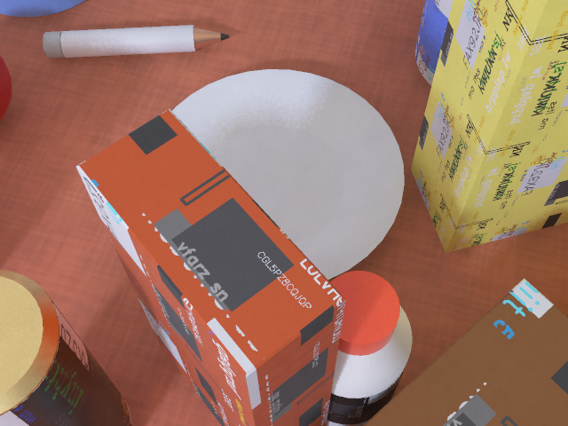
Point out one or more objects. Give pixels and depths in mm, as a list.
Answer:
- box [217,279]: 210 mm

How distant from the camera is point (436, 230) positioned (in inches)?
16.05

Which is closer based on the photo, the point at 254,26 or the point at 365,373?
the point at 365,373

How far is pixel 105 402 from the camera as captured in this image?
0.991 feet

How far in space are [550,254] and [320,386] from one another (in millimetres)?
190

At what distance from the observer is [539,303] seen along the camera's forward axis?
1.004 feet

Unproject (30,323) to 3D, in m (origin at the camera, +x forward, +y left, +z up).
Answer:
(0.241, 0.083, -0.036)

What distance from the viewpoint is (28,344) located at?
23.7 centimetres

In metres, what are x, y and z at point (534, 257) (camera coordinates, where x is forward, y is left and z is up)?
(0.399, -0.136, -0.024)

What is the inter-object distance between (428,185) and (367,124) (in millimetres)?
53

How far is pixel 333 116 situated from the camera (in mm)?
433

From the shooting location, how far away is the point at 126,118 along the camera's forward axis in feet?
1.471

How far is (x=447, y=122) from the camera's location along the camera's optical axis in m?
0.352

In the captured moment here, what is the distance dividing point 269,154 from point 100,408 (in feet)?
0.610

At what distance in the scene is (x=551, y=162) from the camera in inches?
13.39

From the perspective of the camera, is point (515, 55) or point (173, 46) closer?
point (515, 55)

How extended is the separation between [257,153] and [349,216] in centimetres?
6.9

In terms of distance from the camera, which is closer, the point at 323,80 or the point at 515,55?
the point at 515,55
